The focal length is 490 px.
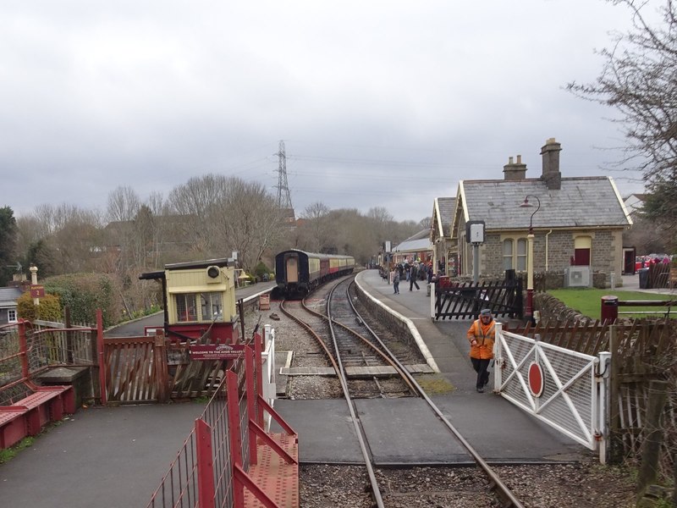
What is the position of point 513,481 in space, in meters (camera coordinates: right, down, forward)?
(1.84, 2.40, 5.20)

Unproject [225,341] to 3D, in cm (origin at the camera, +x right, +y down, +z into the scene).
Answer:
(-251, 194, 1095)

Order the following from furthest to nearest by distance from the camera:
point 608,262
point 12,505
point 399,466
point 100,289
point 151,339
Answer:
point 608,262
point 100,289
point 151,339
point 399,466
point 12,505

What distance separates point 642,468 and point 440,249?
30.8 metres

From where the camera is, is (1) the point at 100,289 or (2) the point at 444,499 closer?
(2) the point at 444,499

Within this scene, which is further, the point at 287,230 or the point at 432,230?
the point at 287,230

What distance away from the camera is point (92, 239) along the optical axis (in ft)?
126

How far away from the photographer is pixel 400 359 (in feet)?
40.1

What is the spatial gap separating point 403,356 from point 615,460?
23.8ft

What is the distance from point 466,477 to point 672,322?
3450 mm

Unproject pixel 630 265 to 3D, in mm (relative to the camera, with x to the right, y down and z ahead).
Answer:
(18754, 735, 31719)

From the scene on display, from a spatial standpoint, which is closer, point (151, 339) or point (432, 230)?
point (151, 339)

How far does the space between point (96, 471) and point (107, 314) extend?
1417 centimetres

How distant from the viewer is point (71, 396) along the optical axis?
709cm

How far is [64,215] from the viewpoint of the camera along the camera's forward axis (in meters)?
50.1

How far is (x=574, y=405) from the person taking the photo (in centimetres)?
617

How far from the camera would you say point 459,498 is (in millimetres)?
4949

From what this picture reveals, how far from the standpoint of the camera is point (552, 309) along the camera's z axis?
1362 cm

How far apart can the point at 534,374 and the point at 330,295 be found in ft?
86.3

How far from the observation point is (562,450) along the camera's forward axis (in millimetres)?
5965

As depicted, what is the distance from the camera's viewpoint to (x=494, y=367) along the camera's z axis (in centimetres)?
862

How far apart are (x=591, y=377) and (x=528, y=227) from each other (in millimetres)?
17215

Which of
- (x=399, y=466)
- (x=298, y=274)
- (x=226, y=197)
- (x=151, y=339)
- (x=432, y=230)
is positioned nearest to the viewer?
(x=399, y=466)
